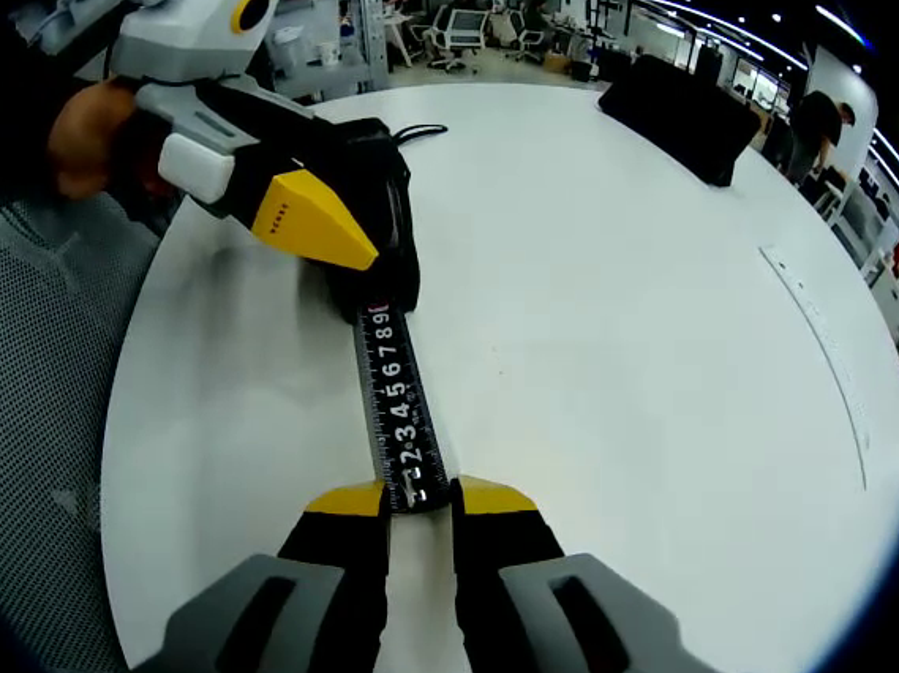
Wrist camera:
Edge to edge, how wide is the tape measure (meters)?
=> 0.024
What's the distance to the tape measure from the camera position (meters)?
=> 0.115
